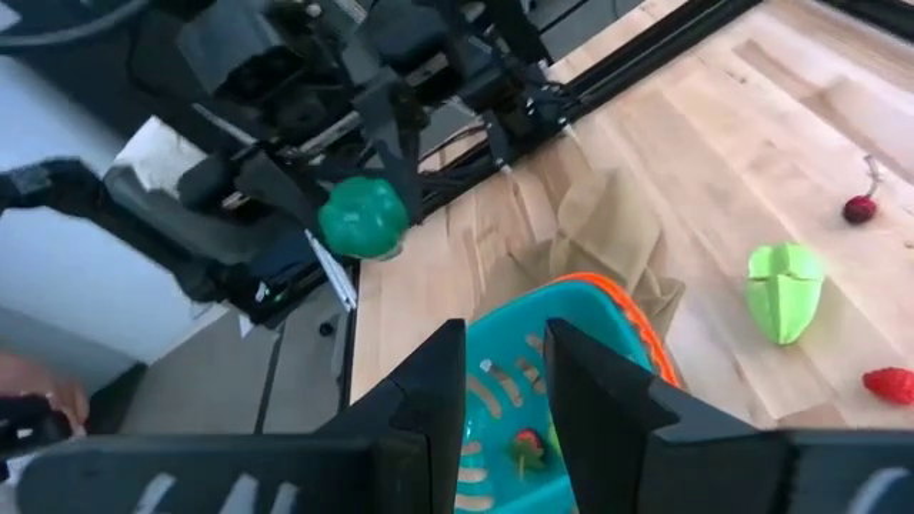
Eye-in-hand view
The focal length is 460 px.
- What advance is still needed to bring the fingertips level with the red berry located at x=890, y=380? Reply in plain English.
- Only counting the approach direction, the red berry located at x=890, y=380 is forward of the fingertip plane by 152 mm.
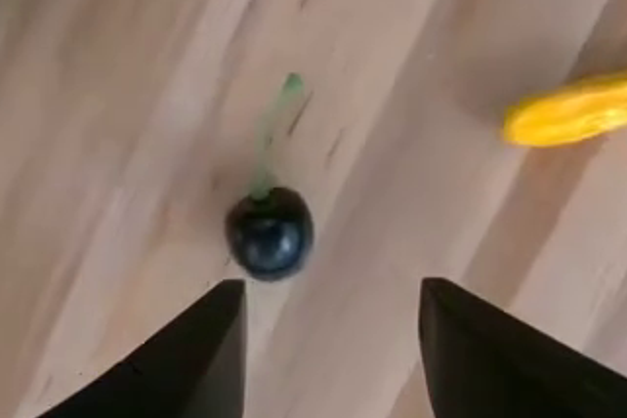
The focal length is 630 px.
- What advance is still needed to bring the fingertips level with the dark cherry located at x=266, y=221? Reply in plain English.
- Only counting the approach direction, the dark cherry located at x=266, y=221 is forward of the fingertip plane by 55 mm.
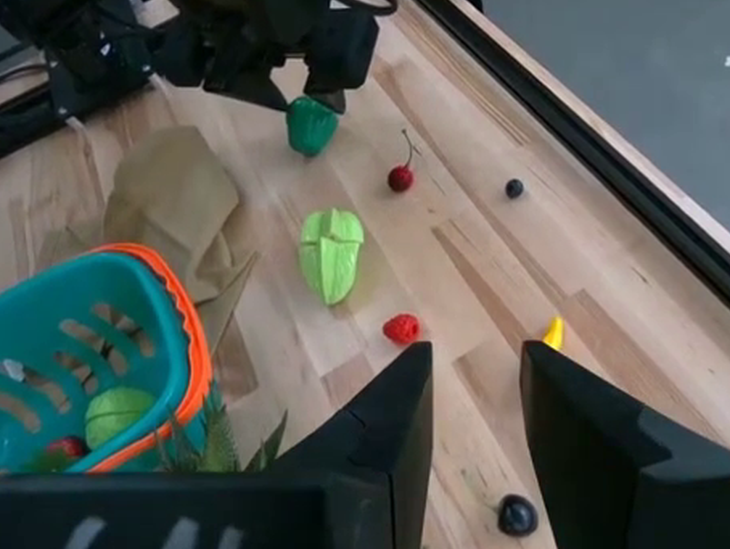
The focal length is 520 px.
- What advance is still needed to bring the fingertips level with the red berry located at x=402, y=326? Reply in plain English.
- Only counting the approach direction, the red berry located at x=402, y=326 is forward of the fingertip plane by 249 mm.
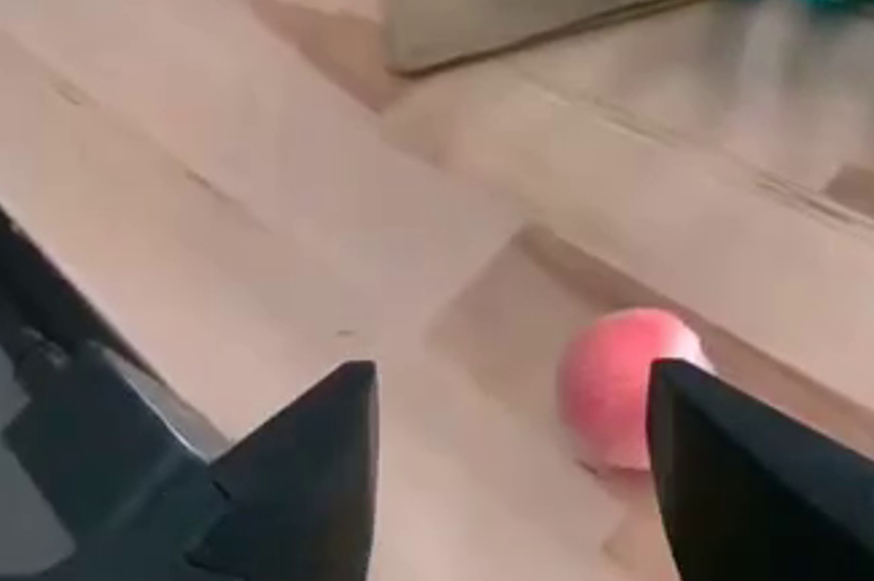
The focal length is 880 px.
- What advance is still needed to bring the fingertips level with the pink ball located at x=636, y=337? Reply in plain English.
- Only counting the approach direction, the pink ball located at x=636, y=337 is forward of the fingertip plane by 57 mm.
